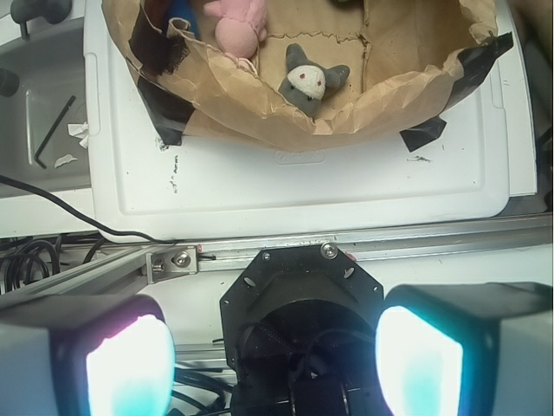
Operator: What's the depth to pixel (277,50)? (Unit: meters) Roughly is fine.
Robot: 0.27 m
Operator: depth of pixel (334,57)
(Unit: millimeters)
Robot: 267 mm
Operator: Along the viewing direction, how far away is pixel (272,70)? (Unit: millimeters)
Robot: 266 mm
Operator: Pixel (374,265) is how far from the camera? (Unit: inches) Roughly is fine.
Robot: 11 in
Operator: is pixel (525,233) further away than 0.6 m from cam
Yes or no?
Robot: no
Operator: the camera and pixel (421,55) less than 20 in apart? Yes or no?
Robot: yes
